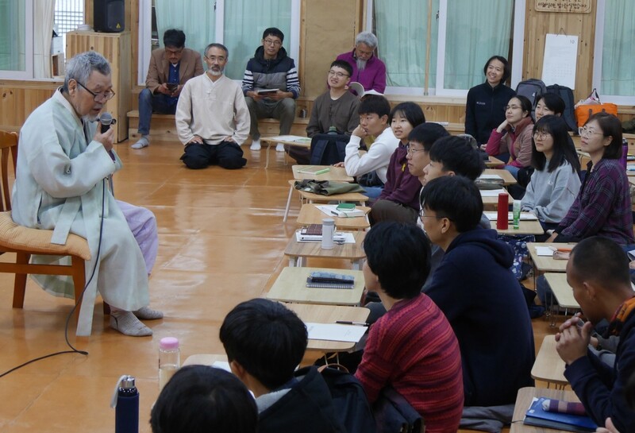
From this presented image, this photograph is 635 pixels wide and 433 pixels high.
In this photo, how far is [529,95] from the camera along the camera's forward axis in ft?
33.2

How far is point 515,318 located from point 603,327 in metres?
0.66

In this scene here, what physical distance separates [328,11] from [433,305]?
8639 mm

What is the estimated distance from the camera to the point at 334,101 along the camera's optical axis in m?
9.05

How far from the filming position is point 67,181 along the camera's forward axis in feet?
14.3

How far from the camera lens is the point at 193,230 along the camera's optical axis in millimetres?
6738

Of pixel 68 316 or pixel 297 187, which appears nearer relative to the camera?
pixel 68 316

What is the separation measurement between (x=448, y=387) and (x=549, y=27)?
8774mm

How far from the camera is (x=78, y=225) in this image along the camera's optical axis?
438cm

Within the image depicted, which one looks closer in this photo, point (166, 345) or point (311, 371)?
point (311, 371)

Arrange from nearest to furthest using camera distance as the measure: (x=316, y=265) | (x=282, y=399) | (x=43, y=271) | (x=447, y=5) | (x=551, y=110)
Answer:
1. (x=282, y=399)
2. (x=43, y=271)
3. (x=316, y=265)
4. (x=551, y=110)
5. (x=447, y=5)

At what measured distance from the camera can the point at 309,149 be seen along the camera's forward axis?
9320 mm

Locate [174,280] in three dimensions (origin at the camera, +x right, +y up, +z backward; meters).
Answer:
(-0.84, -0.37, -5.50)

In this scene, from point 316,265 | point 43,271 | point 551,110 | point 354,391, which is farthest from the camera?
point 551,110

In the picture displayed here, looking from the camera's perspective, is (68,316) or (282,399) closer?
(282,399)

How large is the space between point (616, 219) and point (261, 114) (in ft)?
19.9

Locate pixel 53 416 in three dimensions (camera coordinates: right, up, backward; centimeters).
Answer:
(-101, -76, -357)

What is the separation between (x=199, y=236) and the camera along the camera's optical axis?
6582 mm

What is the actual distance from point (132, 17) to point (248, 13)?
1417 mm

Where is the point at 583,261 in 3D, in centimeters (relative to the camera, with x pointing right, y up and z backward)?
(76, -13, -269)

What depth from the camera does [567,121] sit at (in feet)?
33.0

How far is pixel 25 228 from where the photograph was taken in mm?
4418

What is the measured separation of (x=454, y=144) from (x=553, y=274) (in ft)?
2.48
